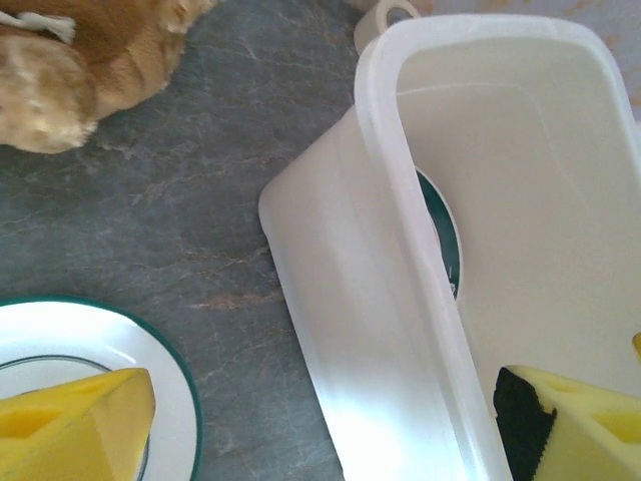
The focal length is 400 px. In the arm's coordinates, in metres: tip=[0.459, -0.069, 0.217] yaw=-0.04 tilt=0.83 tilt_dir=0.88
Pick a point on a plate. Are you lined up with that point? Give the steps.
Plate: at (56, 340)
Going straight down, the gripper lands at: (163, 342)
Gap right in the image ≈ -0.057 m
Gap up in the image ≈ 0.004 m
Image right, in the arm's axes = (cos(yaw), sin(yaw)) = (cos(-0.04), sin(-0.04)) = (0.999, -0.040)
Image up, in the arm's axes = (-sin(yaw), cos(yaw)) = (0.040, 0.999)
Move = gap right · image right + gap up · image up = -0.057 · (0.999, -0.040) + 0.004 · (0.040, 0.999) = (-0.057, 0.006) m
Goal = tip + move = (0.459, -0.069) + (-0.057, 0.006) = (0.402, -0.063) m
Distance to move = √((-0.057)² + 0.006²) = 0.057 m
Lined up (within 0.02 m)? 0.057 ≥ 0.02, so no
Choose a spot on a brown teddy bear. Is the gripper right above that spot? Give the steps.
Brown teddy bear: at (110, 54)
Going straight down, the gripper lands at: (163, 342)
Gap right in the image ≈ -0.046 m
Gap up in the image ≈ 0.145 m
Image right, in the arm's axes = (cos(yaw), sin(yaw)) = (cos(-0.04), sin(-0.04)) = (0.999, -0.040)
Image up, in the arm's axes = (-sin(yaw), cos(yaw)) = (0.040, 0.999)
Move = gap right · image right + gap up · image up = -0.046 · (0.999, -0.040) + 0.145 · (0.040, 0.999) = (-0.040, 0.147) m
Goal = tip + move = (0.459, -0.069) + (-0.040, 0.147) = (0.419, 0.078) m
Distance to move = √((-0.040)² + 0.147²) = 0.152 m
Lined up (within 0.02 m)? 0.152 ≥ 0.02, so no
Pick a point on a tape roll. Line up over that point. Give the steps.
Tape roll: at (375, 17)
Going straight down, the gripper lands at: (163, 342)
Gap right in the image ≈ 0.167 m
Gap up in the image ≈ 0.286 m
Image right, in the arm's axes = (cos(yaw), sin(yaw)) = (cos(-0.04), sin(-0.04)) = (0.999, -0.040)
Image up, in the arm's axes = (-sin(yaw), cos(yaw)) = (0.040, 0.999)
Move = gap right · image right + gap up · image up = 0.167 · (0.999, -0.040) + 0.286 · (0.040, 0.999) = (0.178, 0.279) m
Goal = tip + move = (0.459, -0.069) + (0.178, 0.279) = (0.637, 0.210) m
Distance to move = √(0.178² + 0.279²) = 0.331 m
Lined up before the move (within 0.02 m)? 0.331 ≥ 0.02, so no
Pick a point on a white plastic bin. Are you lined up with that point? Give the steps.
White plastic bin: at (506, 107)
Going straight down, the gripper lands at: (163, 342)
Gap right in the image ≈ 0.221 m
Gap up in the image ≈ 0.171 m
Image right, in the arm's axes = (cos(yaw), sin(yaw)) = (cos(-0.04), sin(-0.04)) = (0.999, -0.040)
Image up, in the arm's axes = (-sin(yaw), cos(yaw)) = (0.040, 0.999)
Move = gap right · image right + gap up · image up = 0.221 · (0.999, -0.040) + 0.171 · (0.040, 0.999) = (0.228, 0.162) m
Goal = tip + move = (0.459, -0.069) + (0.228, 0.162) = (0.687, 0.093) m
Distance to move = √(0.228² + 0.162²) = 0.280 m
Lined up (within 0.02 m)? 0.280 ≥ 0.02, so no
